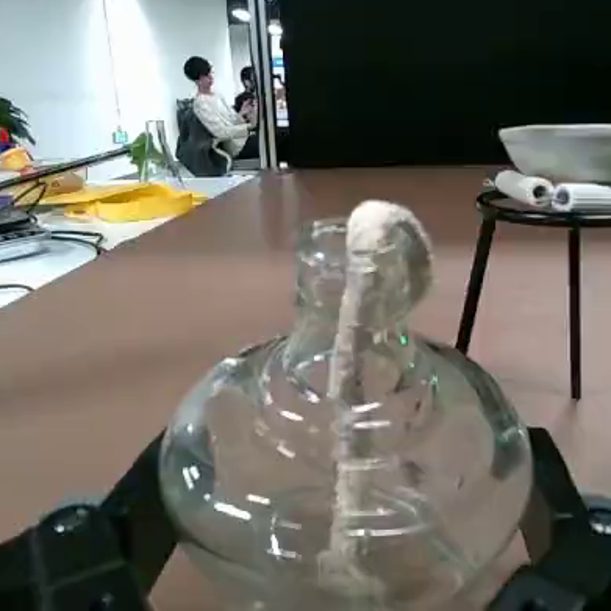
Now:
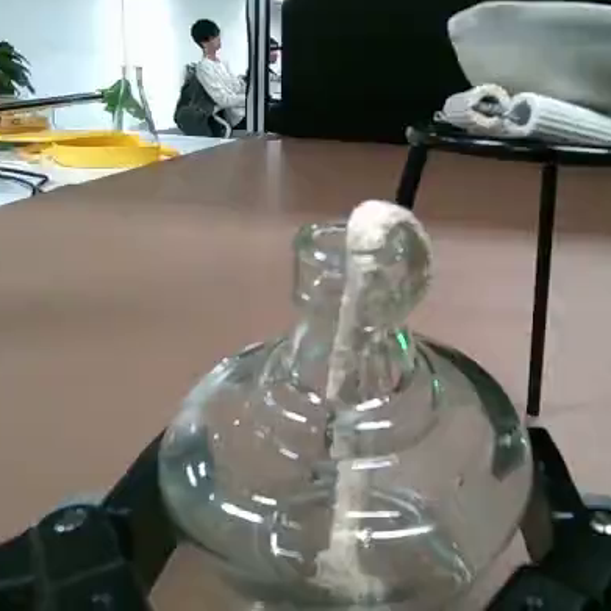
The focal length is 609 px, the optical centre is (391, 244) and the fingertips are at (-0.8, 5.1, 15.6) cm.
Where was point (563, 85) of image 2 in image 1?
[587, 173]
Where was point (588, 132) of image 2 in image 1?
[605, 202]
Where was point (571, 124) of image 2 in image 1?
[594, 199]
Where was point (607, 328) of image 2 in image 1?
out of view
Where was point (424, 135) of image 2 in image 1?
[490, 210]
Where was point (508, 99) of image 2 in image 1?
[553, 187]
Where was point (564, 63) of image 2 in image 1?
[586, 161]
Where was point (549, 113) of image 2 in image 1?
[580, 195]
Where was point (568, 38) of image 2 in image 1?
[587, 145]
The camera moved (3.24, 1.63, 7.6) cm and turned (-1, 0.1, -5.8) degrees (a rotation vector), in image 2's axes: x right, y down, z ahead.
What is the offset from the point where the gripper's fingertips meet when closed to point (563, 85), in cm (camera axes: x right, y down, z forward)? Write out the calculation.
Same point in image 1: (587, 173)
Lens distortion: small
With the camera's turn undone = (587, 173) rotated by (1, -0.1, 5.8) degrees = (593, 182)
Disparity in y = 182 - 85 = 97 px
Pixels from centre = 182 - 244 = -62 px
Depth = (focal length × move down - pixels from centre × move ahead) / disparity = (609 × 1.63 - (-62) × 7.6) / 97 = (992.67 - (-471.2)) / 97 = 1463.87 / 97 = 15.1 cm
Right of the camera = (x - centre x) × depth / focal length = (563 - 391) × 15.1 / 609 = 4.3 cm
Down from the camera = (y - centre y) × depth / focal length = (85 - 244) × 15.1 / 609 = -3.9 cm
From the fingertips = (right, down, depth) - fingertips = (4.3, -3.9, 15.1) - (-0.8, 5.1, 15.6) = (5.1, -9.0, -0.5) cm
Is that point where the fingertips would close? no
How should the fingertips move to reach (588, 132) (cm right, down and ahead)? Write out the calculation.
Same point in image 1: (605, 202)
Lens distortion: small
With the camera's turn undone = (605, 202) rotated by (1, -0.1, 5.8) degrees = (608, 213)
Disparity in y = 213 - 132 = 81 px
Pixels from centre = 213 - 244 = -31 px
Depth = (focal length × move down - pixels from centre × move ahead) / disparity = (609 × 1.63 - (-31) × 7.6) / 81 = (992.67 - (-235.6)) / 81 = 1228.27 / 81 = 15.2 cm
Right of the camera = (x - centre x) × depth / focal length = (588 - 391) × 15.2 / 609 = 4.9 cm
Down from the camera = (y - centre y) × depth / focal length = (132 - 244) × 15.2 / 609 = -2.8 cm
From the fingertips = (right, down, depth) - fingertips = (4.9, -2.8, 15.2) - (-0.8, 5.1, 15.6) = (5.7, -7.9, -0.4) cm
Is that point where the fingertips would close? no
